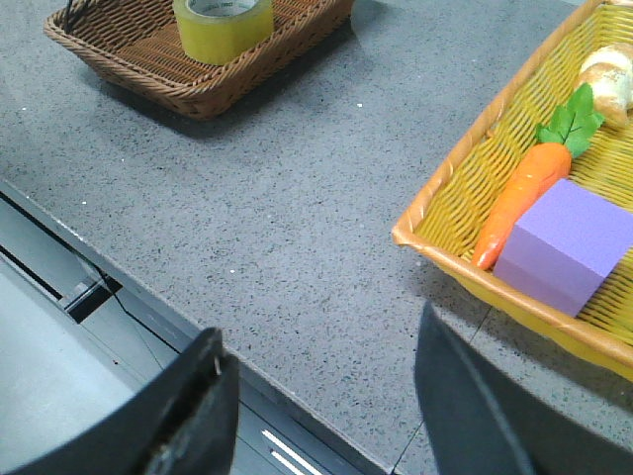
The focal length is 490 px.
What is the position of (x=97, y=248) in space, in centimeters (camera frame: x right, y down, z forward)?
(-17.9, 1.9, 40.7)

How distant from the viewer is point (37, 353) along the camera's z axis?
129.6 centimetres

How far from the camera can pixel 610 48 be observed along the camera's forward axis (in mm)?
452

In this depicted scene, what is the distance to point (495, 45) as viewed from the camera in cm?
58.8

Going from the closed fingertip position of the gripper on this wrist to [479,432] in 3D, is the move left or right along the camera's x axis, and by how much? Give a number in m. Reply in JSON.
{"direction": "right", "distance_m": 0.023}

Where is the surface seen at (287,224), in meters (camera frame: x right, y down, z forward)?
(-0.022, -0.002, 0.416)

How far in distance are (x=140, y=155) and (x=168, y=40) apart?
202 millimetres

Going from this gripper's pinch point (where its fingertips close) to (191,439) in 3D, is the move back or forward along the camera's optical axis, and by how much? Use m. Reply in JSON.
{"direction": "back", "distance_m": 0.033}

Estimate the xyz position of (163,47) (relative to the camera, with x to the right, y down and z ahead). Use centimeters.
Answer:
(-18.1, -21.4, 59.1)

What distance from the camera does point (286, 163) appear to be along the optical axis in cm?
46.6

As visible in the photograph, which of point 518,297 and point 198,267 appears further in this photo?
point 198,267

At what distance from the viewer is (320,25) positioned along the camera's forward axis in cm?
55.9

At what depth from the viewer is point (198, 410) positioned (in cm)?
8.7

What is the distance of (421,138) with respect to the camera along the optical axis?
1.582ft

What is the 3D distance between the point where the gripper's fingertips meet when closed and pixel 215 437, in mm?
31

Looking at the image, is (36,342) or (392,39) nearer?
(392,39)

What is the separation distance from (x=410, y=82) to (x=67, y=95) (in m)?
0.386

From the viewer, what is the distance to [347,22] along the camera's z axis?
63.7cm

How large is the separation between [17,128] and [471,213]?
1.525ft

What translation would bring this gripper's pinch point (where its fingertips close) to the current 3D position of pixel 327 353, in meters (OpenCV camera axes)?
(0.007, 0.056, 0.221)

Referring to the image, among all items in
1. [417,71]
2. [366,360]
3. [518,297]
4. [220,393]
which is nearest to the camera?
[220,393]

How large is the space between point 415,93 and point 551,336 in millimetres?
312

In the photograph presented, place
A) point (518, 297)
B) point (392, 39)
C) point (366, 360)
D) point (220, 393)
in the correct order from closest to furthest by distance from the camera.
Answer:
point (220, 393), point (518, 297), point (366, 360), point (392, 39)

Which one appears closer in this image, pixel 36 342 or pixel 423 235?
pixel 423 235

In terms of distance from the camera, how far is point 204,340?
10.3 cm

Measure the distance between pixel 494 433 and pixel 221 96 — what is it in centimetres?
44.8

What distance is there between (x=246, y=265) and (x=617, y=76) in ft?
1.196
